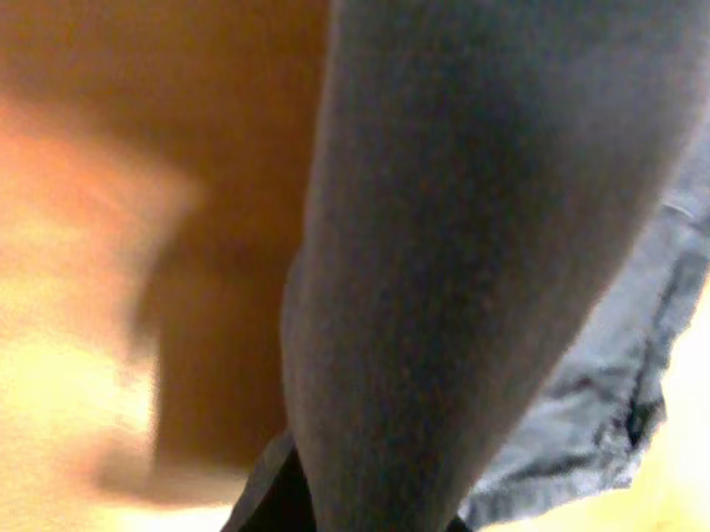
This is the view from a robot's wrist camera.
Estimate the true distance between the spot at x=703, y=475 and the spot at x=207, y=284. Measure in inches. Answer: I'd say 12.9in.
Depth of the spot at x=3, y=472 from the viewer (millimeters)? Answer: Around 153mm.
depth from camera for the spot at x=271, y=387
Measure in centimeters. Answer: About 17.8cm from the camera.
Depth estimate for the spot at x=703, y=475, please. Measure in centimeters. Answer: 30.0cm, roughly.
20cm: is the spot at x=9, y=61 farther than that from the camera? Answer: no
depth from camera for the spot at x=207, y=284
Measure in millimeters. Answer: Close to 158mm.
